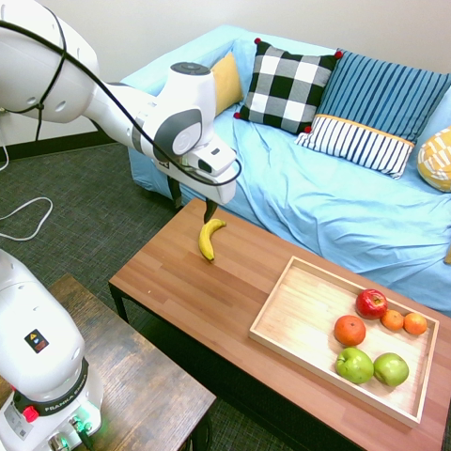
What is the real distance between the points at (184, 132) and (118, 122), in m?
0.118
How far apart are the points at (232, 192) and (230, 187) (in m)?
0.017
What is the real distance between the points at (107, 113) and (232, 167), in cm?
25.9
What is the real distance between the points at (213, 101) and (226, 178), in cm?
14.8
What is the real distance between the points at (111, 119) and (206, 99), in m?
0.166
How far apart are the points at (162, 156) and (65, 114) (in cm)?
22.7
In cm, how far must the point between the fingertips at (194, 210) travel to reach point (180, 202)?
4.2
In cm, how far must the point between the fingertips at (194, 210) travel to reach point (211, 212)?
5.8
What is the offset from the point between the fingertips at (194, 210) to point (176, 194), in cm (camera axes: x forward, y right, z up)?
-0.7, -4.4, 3.7
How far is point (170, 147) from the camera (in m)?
0.615
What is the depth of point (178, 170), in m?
0.813
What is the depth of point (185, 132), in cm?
61.5
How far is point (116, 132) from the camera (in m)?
0.656
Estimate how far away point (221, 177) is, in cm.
72.5
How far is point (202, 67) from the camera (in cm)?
64.4
